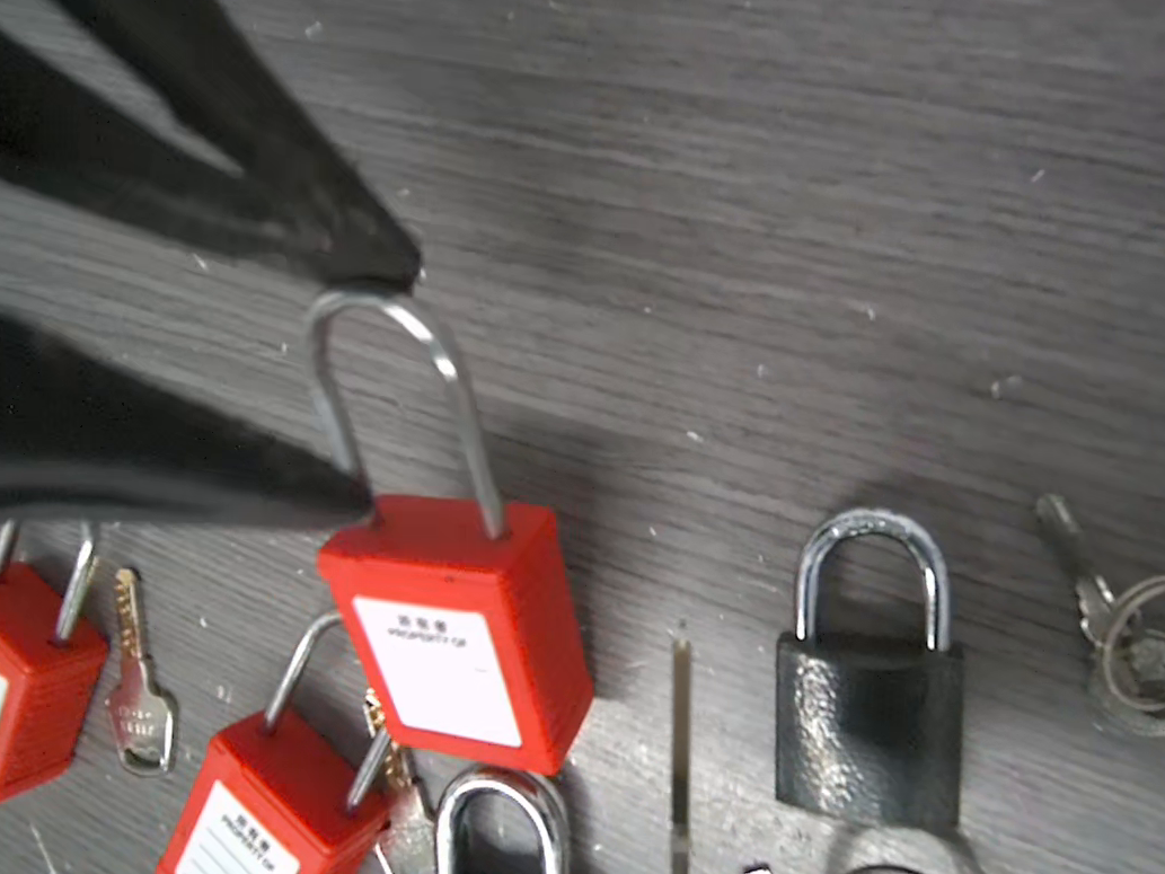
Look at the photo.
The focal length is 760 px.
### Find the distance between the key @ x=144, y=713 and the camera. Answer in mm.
202 mm, roughly.

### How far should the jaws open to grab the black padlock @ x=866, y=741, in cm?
Maybe 3.1 cm.

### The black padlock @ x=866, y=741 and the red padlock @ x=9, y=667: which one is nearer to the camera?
Closer: the black padlock

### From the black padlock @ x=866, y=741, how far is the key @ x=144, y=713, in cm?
Just about 18.9 cm.

